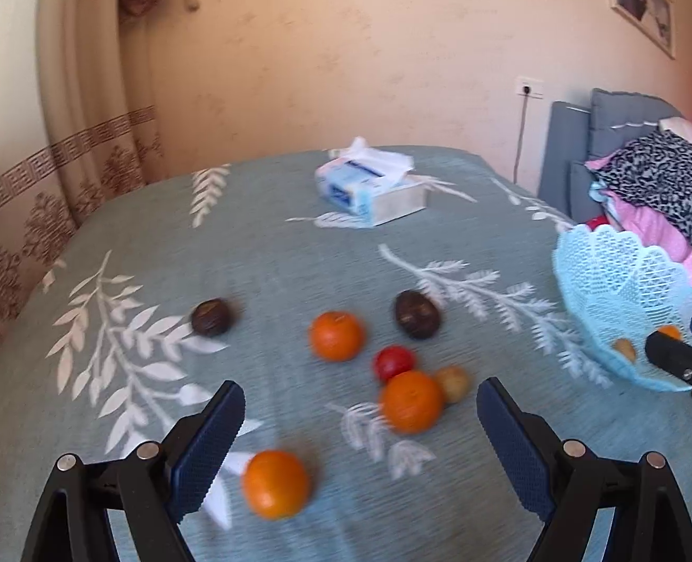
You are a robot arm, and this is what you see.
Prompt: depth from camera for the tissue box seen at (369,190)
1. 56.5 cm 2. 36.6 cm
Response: 2

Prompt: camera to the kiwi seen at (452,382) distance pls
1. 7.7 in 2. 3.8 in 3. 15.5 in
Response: 1

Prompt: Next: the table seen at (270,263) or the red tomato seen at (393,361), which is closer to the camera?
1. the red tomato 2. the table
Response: 1

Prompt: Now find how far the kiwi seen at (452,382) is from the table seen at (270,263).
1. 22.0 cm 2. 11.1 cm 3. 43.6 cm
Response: 1

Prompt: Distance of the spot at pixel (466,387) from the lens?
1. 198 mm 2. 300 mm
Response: 1

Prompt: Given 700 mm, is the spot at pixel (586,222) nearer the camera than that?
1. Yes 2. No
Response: 2

